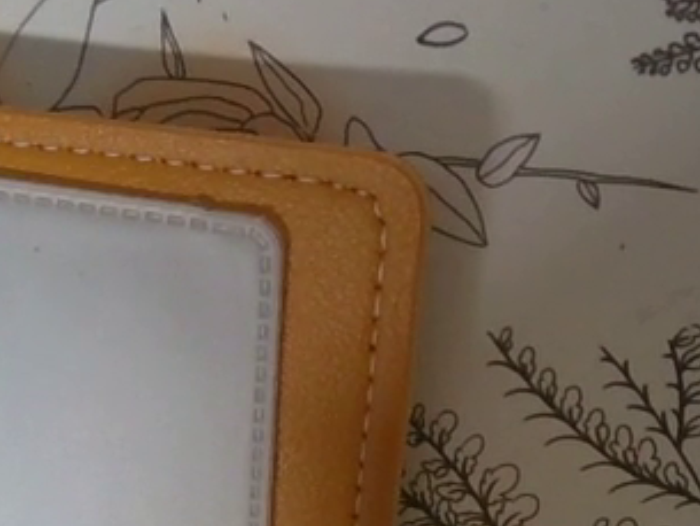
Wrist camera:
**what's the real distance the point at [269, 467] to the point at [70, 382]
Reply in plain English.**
The 3D distance between the point at [269, 467] and the point at [70, 382] comes to 2.2 cm.

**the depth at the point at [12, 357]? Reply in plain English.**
The photo places the point at [12, 357] at a depth of 9.0 cm.

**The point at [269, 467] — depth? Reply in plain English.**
Looking through the camera, the point at [269, 467] is about 8.7 cm away.

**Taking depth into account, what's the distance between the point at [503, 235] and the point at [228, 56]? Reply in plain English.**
A string stretched from the point at [503, 235] to the point at [228, 56] would measure 3.1 cm.

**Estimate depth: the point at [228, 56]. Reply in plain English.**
The point at [228, 56] sits 8.6 cm from the camera.

